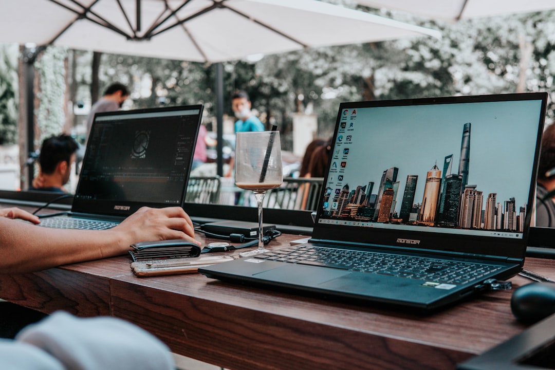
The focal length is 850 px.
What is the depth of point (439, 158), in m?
1.15
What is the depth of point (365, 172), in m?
1.21
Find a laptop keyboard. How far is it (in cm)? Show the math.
Pixel: (384, 263)
Edge pixels: (254, 257), (499, 268)
Apparent span = sqrt((499 - 254)^2 + (268 - 257)^2) = 245 px
Actual span ≈ 30.3 cm
Depth = focal length * actual span / apparent span = 850 * 30.3 / 245 = 105.1 cm
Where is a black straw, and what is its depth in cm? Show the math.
Pixel: (267, 154)
Edge pixels: (261, 182), (275, 125)
Apparent span = sqrt((275 - 261)^2 + (182 - 125)^2) = 59 px
Actual span ≈ 8.6 cm
Depth = focal length * actual span / apparent span = 850 * 8.6 / 59 = 123.9 cm
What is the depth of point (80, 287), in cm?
112.6
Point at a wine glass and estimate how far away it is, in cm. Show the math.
Pixel: (258, 171)
Edge pixels: (257, 254), (259, 132)
Apparent span = sqrt((259 - 257)^2 + (254 - 132)^2) = 122 px
Actual span ≈ 17.8 cm
Depth = focal length * actual span / apparent span = 850 * 17.8 / 122 = 124.0 cm
